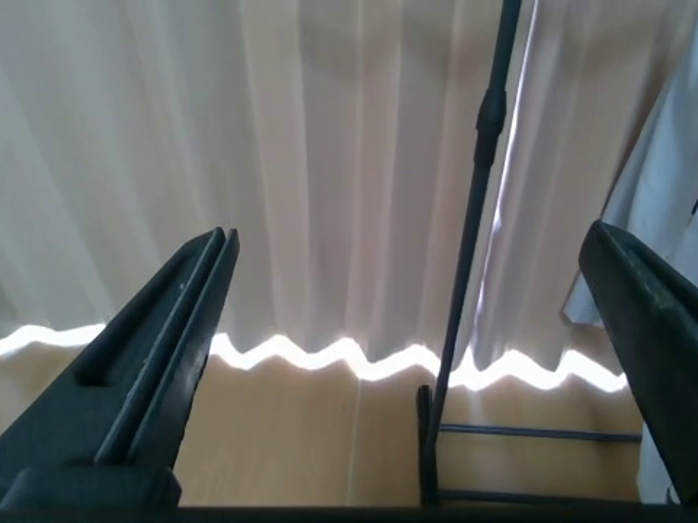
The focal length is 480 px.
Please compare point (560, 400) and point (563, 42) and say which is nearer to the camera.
Point (563, 42).

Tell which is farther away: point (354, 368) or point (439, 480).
Point (354, 368).

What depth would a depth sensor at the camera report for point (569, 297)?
About 1085 millimeters.

